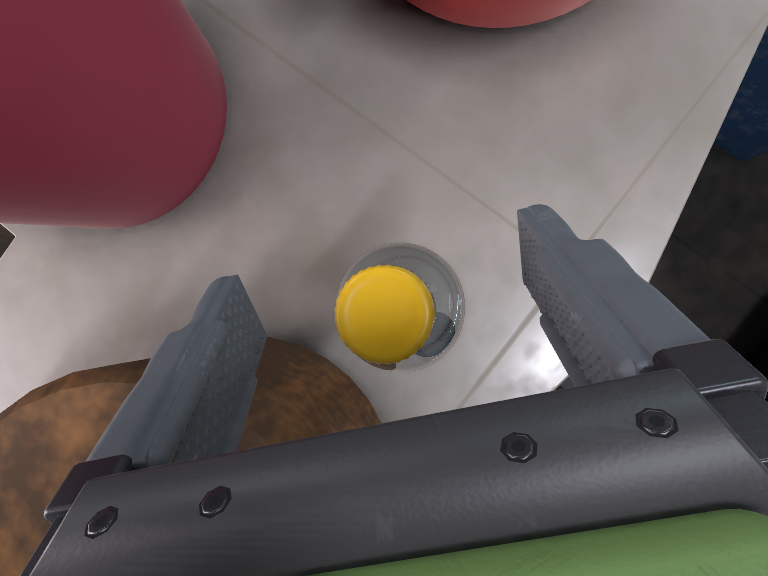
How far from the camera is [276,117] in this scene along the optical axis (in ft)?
1.188

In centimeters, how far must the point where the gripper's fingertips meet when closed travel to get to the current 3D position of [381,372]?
21.0

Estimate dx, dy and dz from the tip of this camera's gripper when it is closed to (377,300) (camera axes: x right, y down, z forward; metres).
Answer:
(-0.002, 0.008, -0.019)

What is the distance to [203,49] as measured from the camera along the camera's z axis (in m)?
0.325

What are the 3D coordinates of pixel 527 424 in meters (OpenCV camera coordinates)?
(0.020, 0.019, 0.061)

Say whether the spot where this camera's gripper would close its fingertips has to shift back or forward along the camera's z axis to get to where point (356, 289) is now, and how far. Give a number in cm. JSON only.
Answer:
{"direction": "back", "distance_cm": 1.9}

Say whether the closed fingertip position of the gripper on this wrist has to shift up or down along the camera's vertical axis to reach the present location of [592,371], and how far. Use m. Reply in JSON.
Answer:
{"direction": "down", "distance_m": 0.023}

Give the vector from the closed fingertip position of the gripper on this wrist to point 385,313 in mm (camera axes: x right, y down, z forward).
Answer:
(1, 12, -20)

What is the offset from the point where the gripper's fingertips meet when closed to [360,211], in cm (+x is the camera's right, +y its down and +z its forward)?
(-1.8, -5.8, 20.1)

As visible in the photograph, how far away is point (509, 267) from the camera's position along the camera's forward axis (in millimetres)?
342

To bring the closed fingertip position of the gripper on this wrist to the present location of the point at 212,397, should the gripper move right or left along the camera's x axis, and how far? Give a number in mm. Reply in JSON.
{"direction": "left", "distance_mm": 45}

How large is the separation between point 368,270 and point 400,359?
0.095 feet

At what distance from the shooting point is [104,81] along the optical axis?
22.0cm

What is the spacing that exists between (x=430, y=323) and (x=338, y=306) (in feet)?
0.094

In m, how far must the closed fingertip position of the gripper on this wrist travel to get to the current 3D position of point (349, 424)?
0.154

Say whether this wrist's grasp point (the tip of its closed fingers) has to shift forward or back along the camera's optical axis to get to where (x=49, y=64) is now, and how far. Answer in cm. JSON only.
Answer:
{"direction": "forward", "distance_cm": 3.4}

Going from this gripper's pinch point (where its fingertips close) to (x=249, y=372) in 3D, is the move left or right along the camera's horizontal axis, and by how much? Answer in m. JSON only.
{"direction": "left", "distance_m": 0.043}

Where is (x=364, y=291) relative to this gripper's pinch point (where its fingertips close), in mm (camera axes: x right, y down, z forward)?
(-6, 5, -19)

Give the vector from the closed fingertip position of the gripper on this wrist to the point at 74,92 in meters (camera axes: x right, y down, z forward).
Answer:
(-0.145, -0.088, 0.053)

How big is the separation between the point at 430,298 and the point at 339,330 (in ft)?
0.097
